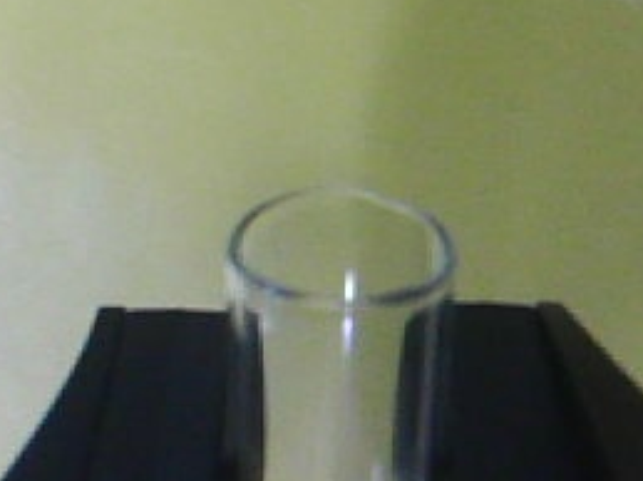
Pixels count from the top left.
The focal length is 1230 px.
Depth estimate for pixel (x=626, y=30), please. Report lengths in centimetres. A rough figure will do. Leave out the unit.
17
Need to know the nearer one: pixel (x=13, y=412) or pixel (x=577, y=28).
pixel (x=577, y=28)
So is pixel (x=259, y=350) further from the camera than 7 centimeters, would you say? Answer yes or no.
Yes
